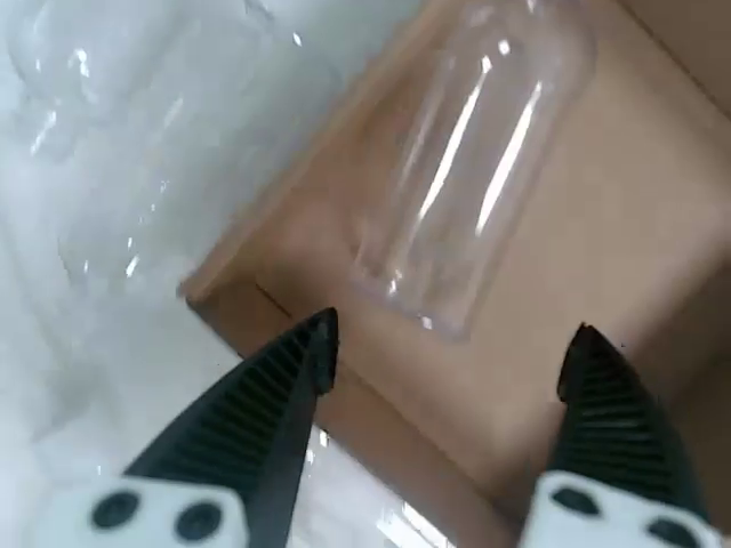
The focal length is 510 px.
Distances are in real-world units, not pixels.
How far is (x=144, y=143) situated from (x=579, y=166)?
150 millimetres

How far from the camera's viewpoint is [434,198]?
18.0 cm

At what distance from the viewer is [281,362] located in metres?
0.114

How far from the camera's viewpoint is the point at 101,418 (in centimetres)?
18.4

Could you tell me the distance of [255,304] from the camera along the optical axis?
17.4 centimetres

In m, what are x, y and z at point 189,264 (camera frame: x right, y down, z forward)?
(-0.065, -0.004, 0.180)

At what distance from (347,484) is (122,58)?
0.546 ft

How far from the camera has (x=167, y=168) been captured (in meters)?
0.176

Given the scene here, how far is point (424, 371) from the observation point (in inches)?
7.34

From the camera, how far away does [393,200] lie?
0.181 meters

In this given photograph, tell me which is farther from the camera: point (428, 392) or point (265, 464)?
point (428, 392)

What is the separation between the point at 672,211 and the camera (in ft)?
0.598

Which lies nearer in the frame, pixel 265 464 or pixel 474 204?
pixel 265 464

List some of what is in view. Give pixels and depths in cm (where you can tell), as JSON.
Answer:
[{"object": "clear bottle", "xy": [468, 170]}, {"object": "cardboard box", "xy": [617, 227], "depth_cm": 18.2}]

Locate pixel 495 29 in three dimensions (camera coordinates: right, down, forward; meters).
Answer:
(0.040, -0.083, 0.176)

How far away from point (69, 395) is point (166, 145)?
0.095 meters

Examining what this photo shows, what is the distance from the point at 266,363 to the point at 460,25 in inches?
5.21
